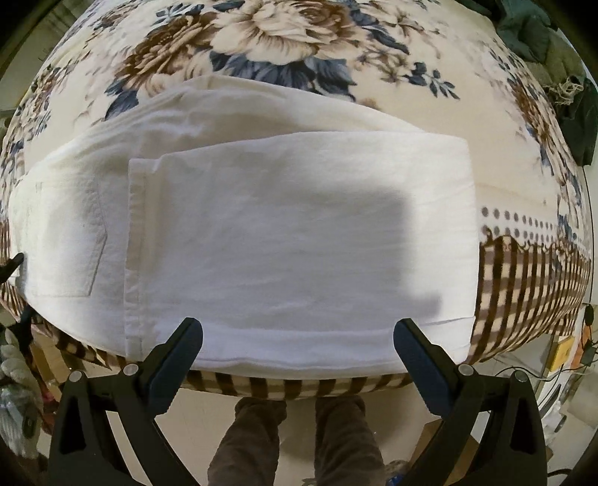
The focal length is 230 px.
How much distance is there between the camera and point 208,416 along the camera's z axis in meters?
0.496

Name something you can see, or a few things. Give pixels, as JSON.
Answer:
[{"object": "floral-and-checked fleece blanket", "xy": [284, 41]}, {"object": "folded white cotton-like pants", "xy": [299, 243]}]
